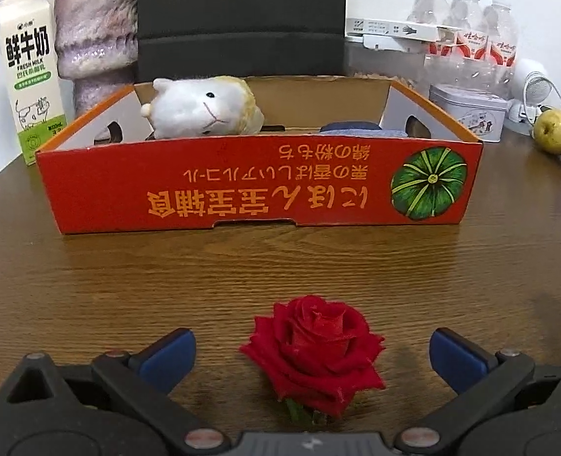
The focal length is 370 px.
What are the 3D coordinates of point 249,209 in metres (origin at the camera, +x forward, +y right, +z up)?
(0.253, -0.021, 0.013)

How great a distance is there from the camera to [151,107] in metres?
0.252

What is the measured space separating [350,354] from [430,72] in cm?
47.9

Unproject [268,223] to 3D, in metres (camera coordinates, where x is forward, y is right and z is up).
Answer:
(0.268, -0.009, 0.003)

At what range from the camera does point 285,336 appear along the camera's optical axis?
145mm

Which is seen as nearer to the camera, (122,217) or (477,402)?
(477,402)

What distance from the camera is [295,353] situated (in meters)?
0.135

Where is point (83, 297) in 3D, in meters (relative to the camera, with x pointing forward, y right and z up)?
(0.206, -0.125, -0.042)

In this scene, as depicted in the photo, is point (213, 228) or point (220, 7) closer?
point (213, 228)

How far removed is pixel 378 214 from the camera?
0.258m

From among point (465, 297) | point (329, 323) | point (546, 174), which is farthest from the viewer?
point (546, 174)

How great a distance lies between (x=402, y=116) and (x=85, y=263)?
1.120 feet

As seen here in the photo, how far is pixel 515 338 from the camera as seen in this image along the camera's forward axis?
16.9 centimetres

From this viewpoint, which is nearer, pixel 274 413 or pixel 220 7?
pixel 274 413

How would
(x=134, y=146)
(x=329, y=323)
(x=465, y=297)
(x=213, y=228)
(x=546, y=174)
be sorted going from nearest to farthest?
(x=329, y=323) → (x=465, y=297) → (x=134, y=146) → (x=213, y=228) → (x=546, y=174)

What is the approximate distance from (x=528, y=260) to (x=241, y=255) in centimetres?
21.0

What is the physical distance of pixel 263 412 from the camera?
0.480 ft

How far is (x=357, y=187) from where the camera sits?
245mm

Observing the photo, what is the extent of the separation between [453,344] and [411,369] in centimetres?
5.8

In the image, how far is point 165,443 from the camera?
2.37 inches

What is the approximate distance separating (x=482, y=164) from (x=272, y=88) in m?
0.263

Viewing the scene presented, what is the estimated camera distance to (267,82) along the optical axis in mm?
415

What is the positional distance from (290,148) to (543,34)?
1.983 feet
